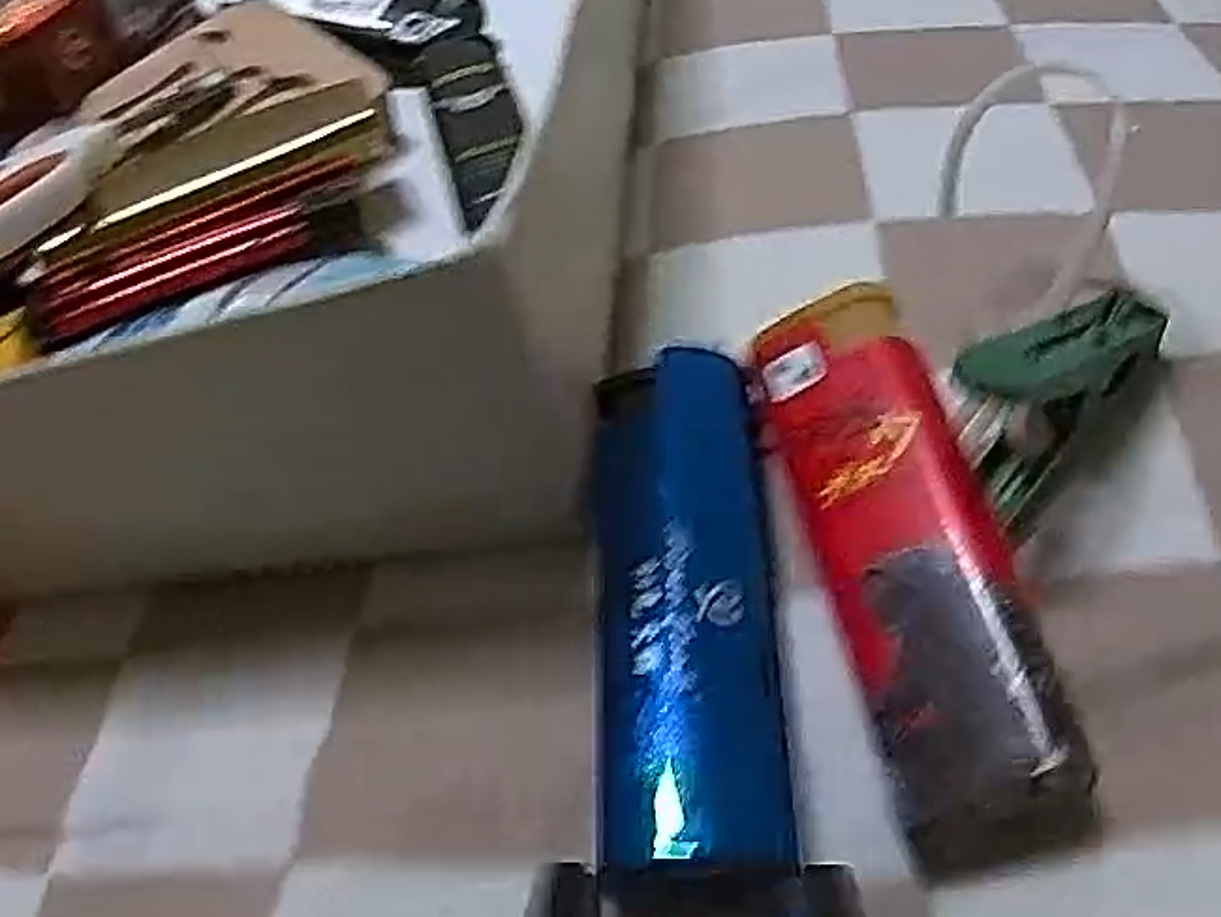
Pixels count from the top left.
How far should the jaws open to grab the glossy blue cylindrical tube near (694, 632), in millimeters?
21 millimeters
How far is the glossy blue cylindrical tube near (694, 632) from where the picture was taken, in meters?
0.134 meters
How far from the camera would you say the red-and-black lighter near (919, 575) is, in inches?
5.1 inches
